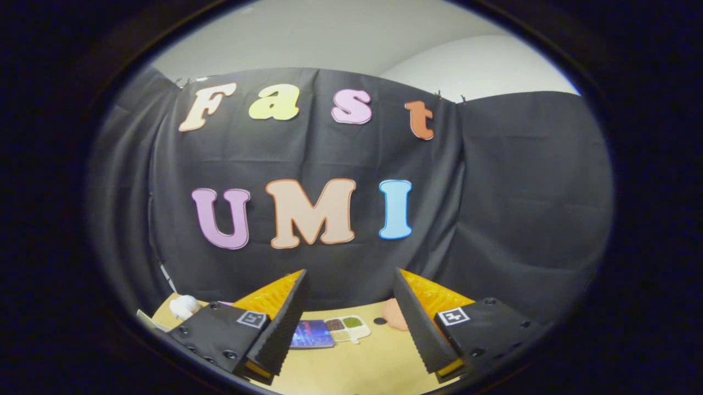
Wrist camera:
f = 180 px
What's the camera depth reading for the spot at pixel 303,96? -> 0.701 metres
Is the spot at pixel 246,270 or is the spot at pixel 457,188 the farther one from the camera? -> the spot at pixel 457,188
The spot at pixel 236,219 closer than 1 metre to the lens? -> yes
